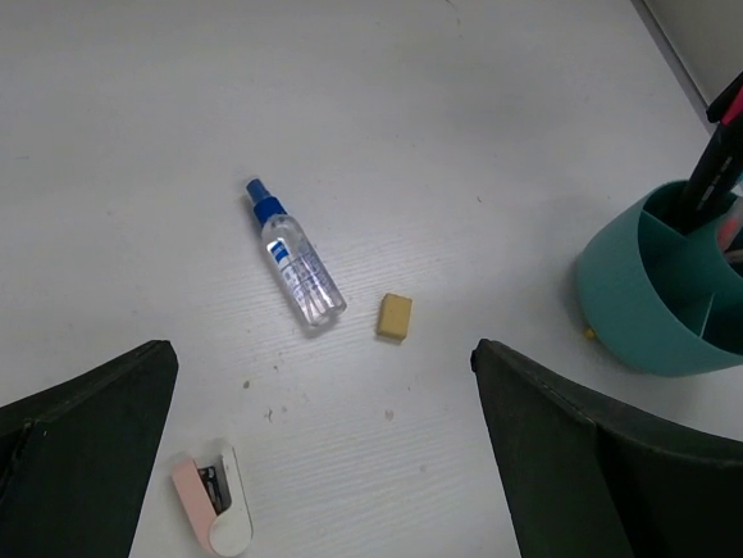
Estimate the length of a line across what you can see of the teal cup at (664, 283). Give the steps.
Actual size: about 14.4 cm
Endpoints: (647, 196), (683, 375)
Size in pixels = sqrt((683 - 647)^2 + (375 - 196)^2) = 183 px
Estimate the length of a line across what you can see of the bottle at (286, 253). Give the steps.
Actual size: about 3.2 cm
Endpoints: (271, 262), (308, 241)
Size in pixels = sqrt((308 - 271)^2 + (262 - 241)^2) = 43 px
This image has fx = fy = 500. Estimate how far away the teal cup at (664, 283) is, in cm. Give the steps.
Distance from the camera = focal length * actual size / size in pixels = 500 * 14.4 / 183 = 39.3 cm
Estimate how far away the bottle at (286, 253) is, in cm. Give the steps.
Distance from the camera = focal length * actual size / size in pixels = 500 * 3.2 / 43 = 37.2 cm
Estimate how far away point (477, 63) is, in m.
0.532
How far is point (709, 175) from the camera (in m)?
0.340
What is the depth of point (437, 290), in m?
0.425
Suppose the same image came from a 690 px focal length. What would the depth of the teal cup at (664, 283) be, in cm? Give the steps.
Distance from the camera = focal length * actual size / size in pixels = 690 * 14.4 / 183 = 54.3 cm
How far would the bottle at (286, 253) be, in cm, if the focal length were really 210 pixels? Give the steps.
Distance from the camera = focal length * actual size / size in pixels = 210 * 3.2 / 43 = 15.6 cm
